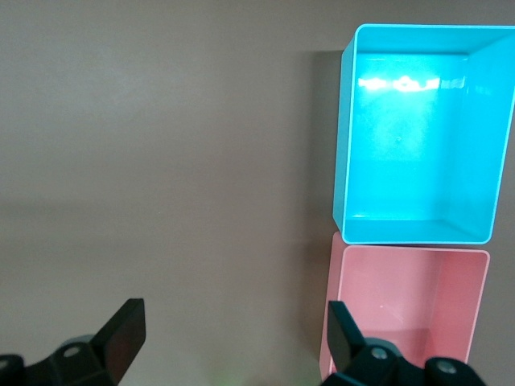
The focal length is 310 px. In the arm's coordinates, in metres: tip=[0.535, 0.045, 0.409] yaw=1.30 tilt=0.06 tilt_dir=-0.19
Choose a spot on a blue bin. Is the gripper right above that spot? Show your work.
Blue bin: at (346, 145)
Going straight down, the gripper lands at: (250, 187)
Gap right in the picture ≈ 0.148 m
Gap up in the picture ≈ 0.075 m
Picture right, in the arm's axes = (cos(yaw), sin(yaw)) = (cos(1.30), sin(1.30)) = (0.267, 0.964)
Picture up, in the arm's axes = (-sin(yaw), cos(yaw)) = (-0.964, 0.267)
Move = gap right * picture right + gap up * picture up = 0.148 * (0.267, 0.964) + 0.075 * (-0.964, 0.267) = (-0.033, 0.163) m
New position = tip + move = (0.535, 0.045) + (-0.033, 0.163) = (0.502, 0.208) m
Length of the move = sqrt((-0.033)^2 + 0.163^2) = 0.166 m
Lined up (within 0.02 m)? 0.166 >= 0.02, so no
